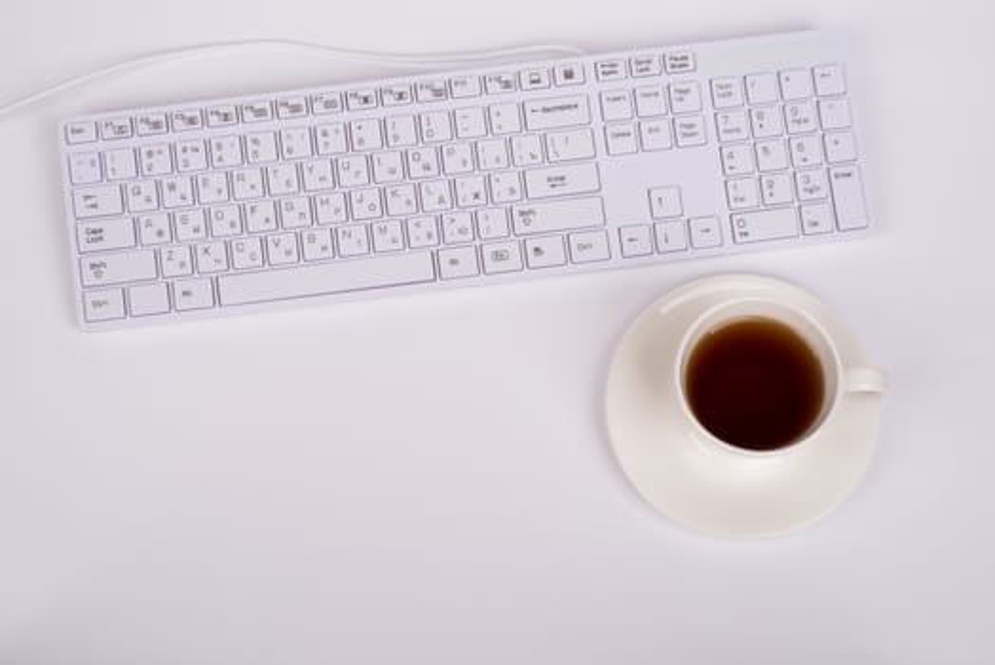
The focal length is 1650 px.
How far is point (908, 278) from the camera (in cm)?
89.3
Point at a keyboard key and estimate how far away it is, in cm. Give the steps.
Pixel: (557, 215)
Edge pixels: (511, 221), (602, 209)
Apparent span = sqrt((602 - 511)**2 + (221 - 209)**2) = 92 px
Actual span ~ 5.0 cm
Depth = focal length * actual span / apparent span = 1650 * 5.0 / 92 = 89.7 cm
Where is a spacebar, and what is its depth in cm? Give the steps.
Pixel: (327, 278)
Edge pixels: (219, 291), (433, 265)
Apparent span = sqrt((433 - 219)**2 + (291 - 265)**2) = 216 px
Actual span ~ 11.7 cm
Depth = focal length * actual span / apparent span = 1650 * 11.7 / 216 = 89.4 cm
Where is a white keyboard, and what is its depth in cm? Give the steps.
Pixel: (460, 181)
Edge pixels: (73, 227), (853, 130)
Apparent span = sqrt((853 - 73)**2 + (227 - 130)**2) = 786 px
Actual span ~ 42.5 cm
Depth = focal length * actual span / apparent span = 1650 * 42.5 / 786 = 89.2 cm
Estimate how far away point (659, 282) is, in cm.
89.2
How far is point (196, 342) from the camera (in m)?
0.900
